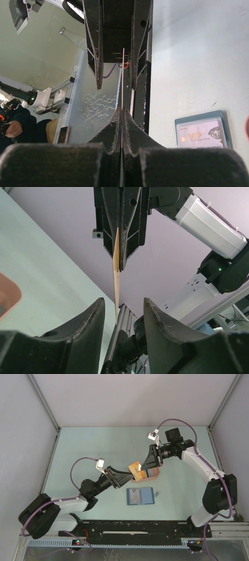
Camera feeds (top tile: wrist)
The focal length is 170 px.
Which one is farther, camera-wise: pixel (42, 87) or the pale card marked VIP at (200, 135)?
pixel (42, 87)

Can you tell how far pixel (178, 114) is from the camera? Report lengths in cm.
39.7 cm

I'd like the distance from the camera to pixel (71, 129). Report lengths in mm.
743 mm

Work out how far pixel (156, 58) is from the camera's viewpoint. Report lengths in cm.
52.2 cm

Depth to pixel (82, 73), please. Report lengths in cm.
86.9 cm

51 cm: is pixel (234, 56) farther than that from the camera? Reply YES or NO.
NO

